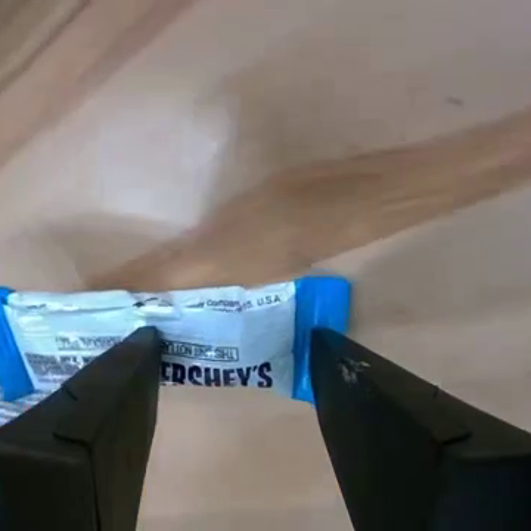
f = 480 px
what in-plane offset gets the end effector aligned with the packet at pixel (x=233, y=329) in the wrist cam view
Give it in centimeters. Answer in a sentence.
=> In its own frame, the gripper should go toward the packet at pixel (x=233, y=329) by 0.2 centimeters to the left and 0.8 centimeters up.
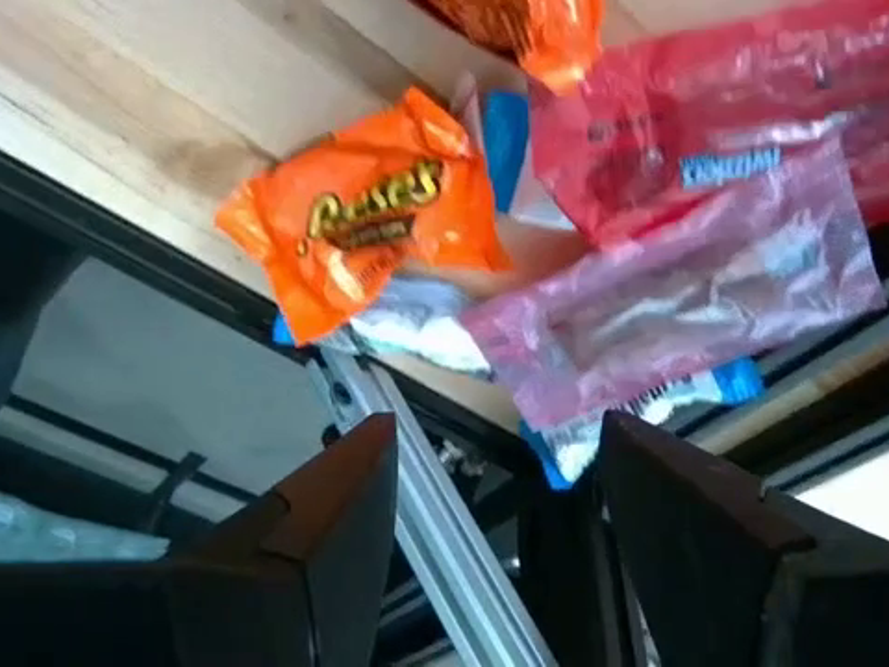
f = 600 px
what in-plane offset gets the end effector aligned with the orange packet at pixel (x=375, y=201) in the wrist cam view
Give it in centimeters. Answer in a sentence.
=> In its own frame, the gripper should go toward the orange packet at pixel (x=375, y=201) by 3.0 centimeters to the left and 3.4 centimeters up.
